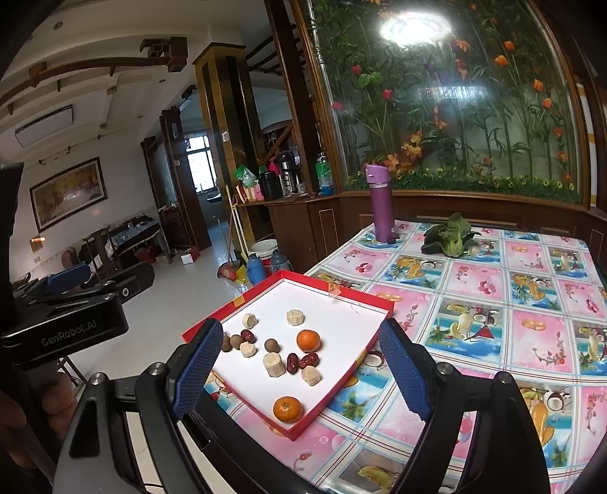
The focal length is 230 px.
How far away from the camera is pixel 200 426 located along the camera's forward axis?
0.211 m

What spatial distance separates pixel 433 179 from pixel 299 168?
108.8 centimetres

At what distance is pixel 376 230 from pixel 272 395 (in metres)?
0.519

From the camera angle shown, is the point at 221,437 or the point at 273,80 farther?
the point at 273,80

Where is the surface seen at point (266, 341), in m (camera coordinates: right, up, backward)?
(-0.048, -0.120, -0.316)

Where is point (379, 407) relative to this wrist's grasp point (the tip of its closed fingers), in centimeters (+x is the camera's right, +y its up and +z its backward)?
(8.7, -13.1, -8.2)

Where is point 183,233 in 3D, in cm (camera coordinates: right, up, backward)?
(-194.7, 39.5, -353.2)

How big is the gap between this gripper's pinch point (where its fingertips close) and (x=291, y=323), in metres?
0.247

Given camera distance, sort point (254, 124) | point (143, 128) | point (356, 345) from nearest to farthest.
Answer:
1. point (356, 345)
2. point (254, 124)
3. point (143, 128)

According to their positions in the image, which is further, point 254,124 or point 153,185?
point 153,185

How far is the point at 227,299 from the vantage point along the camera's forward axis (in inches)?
76.48

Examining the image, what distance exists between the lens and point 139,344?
4.908 feet

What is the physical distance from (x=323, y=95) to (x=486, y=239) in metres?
1.360

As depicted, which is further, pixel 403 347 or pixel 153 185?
pixel 153 185

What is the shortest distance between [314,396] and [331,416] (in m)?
0.034

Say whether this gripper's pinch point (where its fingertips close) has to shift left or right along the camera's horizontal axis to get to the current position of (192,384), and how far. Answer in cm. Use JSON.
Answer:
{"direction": "left", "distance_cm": 4.4}

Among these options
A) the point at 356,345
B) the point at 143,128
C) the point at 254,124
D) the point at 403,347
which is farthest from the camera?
the point at 143,128

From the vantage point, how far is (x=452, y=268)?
0.426 metres

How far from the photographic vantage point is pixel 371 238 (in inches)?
25.84

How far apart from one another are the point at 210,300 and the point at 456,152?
2188mm

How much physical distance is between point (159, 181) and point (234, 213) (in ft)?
9.845

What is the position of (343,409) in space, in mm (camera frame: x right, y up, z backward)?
(49, -173, -221)

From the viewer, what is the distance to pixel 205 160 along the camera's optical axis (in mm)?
5015

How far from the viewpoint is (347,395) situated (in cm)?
23.9

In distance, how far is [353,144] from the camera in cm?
141.3

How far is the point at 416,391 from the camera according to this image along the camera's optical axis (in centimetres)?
7.1

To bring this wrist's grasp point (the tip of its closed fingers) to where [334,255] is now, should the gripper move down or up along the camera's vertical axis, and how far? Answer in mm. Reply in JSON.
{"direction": "up", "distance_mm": 41}
